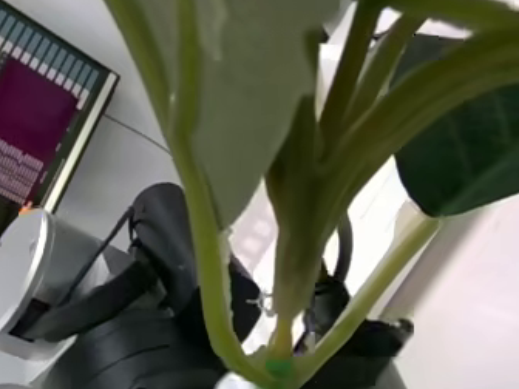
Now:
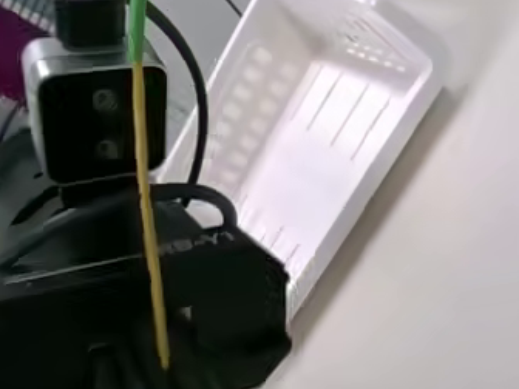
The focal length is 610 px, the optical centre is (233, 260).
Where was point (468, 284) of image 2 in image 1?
[514, 377]
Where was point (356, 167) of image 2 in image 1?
[386, 243]
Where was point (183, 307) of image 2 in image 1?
moved
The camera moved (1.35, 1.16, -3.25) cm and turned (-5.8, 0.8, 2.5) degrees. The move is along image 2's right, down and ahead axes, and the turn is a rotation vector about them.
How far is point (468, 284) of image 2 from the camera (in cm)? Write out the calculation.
In image 1: (514, 377)
Lens distortion: small
Corrected for the turn = (514, 377) rotated by (5.8, -0.8, -2.5) degrees = (504, 302)
Shift in x = 504 - 468 = 36 px
Pixels from centre = 504 - 233 = 271 px
Depth = (focal length * move right - pixels from centre * move ahead) / shift = (610 * 1.35 - 271 * (-3.25)) / 36 = (823.5 - (-880.75)) / 36 = 1704.25 / 36 = 47.3 cm
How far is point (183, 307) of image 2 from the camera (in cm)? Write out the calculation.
In image 1: it moved, so can't triangulate
Depth by eye: about 20.9 cm
